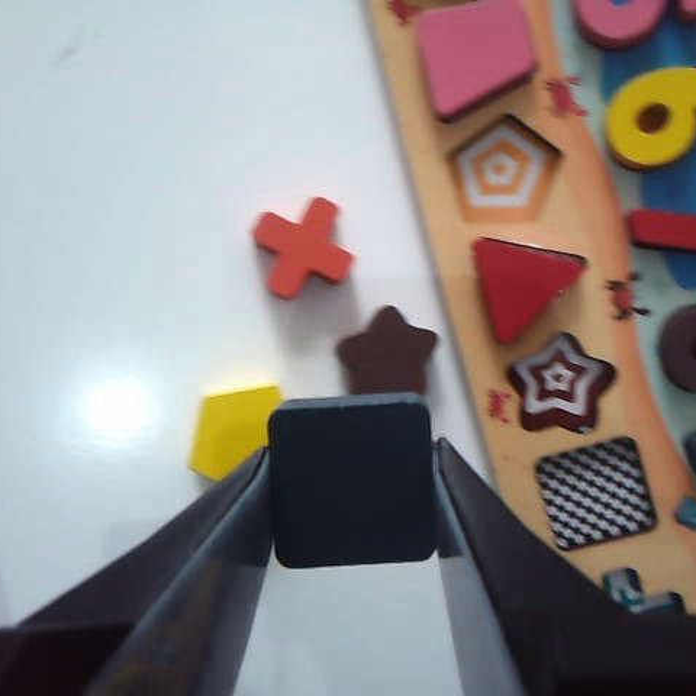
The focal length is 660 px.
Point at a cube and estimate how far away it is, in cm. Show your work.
Location: (353, 479)
Edge pixels: (347, 397), (356, 565)
Size in the image = √((356 - 347)² + (565 - 397)²) = 168 px
Actual size ≈ 2.8 cm
Distance from the camera = focal length × actual size / size in the image = 660 × 2.8 / 168 = 11.0 cm
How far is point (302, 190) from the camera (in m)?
0.23
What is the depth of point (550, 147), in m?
0.23
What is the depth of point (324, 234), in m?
0.22
